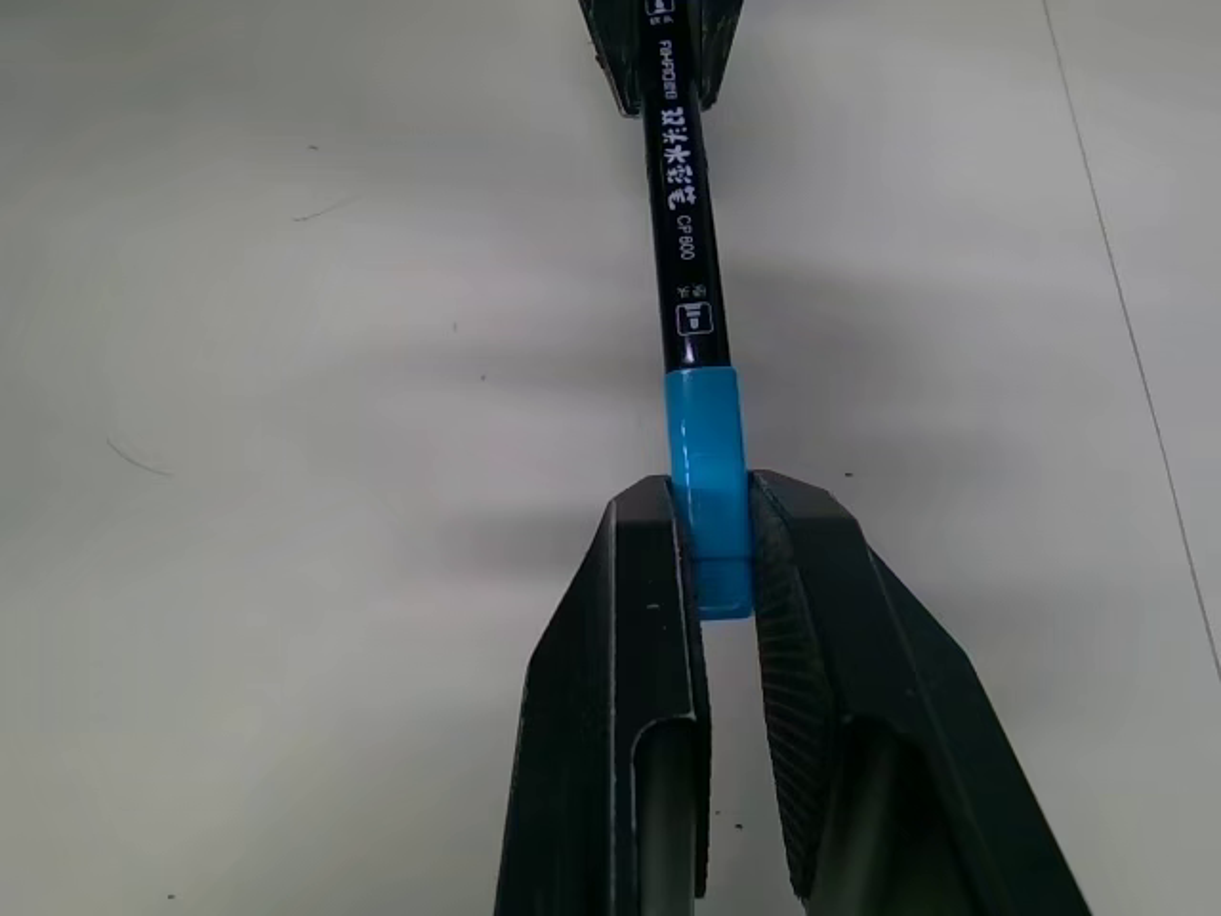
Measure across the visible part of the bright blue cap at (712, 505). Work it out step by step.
Actual size: about 3.3 cm
Endpoints: (699, 369), (724, 618)
Size in the image = sqrt((724 - 699)^2 + (618 - 369)^2) = 250 px
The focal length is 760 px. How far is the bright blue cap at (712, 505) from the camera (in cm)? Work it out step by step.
Depth = focal length * actual size / size in the image = 760 * 3.3 / 250 = 10.0 cm
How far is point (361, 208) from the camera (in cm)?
18.2
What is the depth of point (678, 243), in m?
0.109
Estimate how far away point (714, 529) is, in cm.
9.5
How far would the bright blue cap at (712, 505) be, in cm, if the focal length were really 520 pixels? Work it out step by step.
Depth = focal length * actual size / size in the image = 520 * 3.3 / 250 = 6.9 cm
